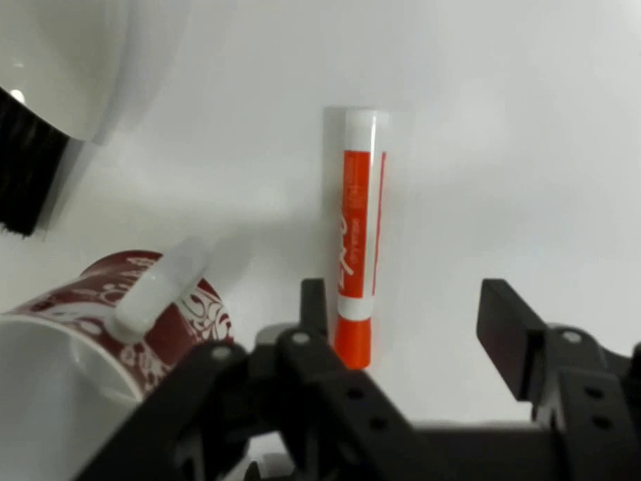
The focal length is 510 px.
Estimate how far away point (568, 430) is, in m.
0.09
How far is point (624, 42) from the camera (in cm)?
20.1
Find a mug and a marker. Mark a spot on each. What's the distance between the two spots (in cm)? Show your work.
Mug: at (45, 362), depth ~ 23.5 cm
Marker: at (359, 223), depth ~ 22.0 cm
Gap in the image plane ~ 15.6 cm
Depth gap = 23.5 - 22.0 = 1.5 cm
Straight-line distance = sqrt(gap in the image plane**2 + depth gap**2) = sqrt(15.6**2 + 1.5**2) = 15.7 cm
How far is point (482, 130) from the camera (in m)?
0.22
